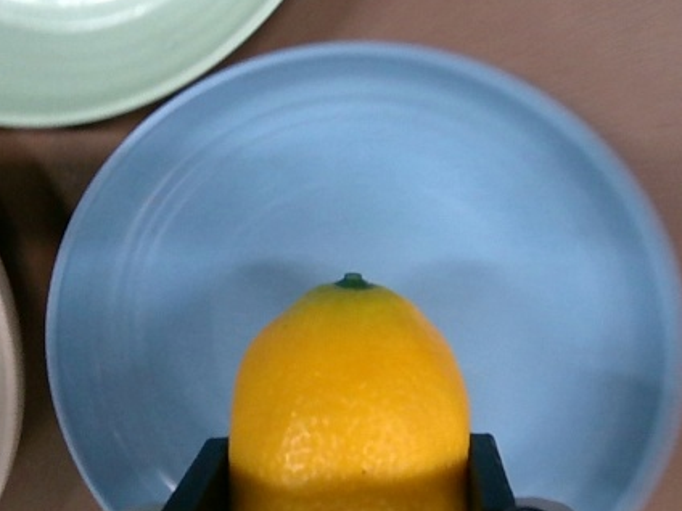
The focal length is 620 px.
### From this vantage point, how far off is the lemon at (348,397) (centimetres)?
The lemon at (348,397) sits about 12.9 centimetres away.

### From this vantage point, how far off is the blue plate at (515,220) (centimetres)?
The blue plate at (515,220) sits about 19.1 centimetres away.

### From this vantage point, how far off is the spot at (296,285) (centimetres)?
The spot at (296,285) sits about 20.7 centimetres away.

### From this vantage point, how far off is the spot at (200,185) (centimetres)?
The spot at (200,185) sits about 19.5 centimetres away.

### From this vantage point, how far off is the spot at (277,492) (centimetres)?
The spot at (277,492) sits about 12.9 centimetres away.

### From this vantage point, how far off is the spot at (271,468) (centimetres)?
The spot at (271,468) sits about 13.0 centimetres away.

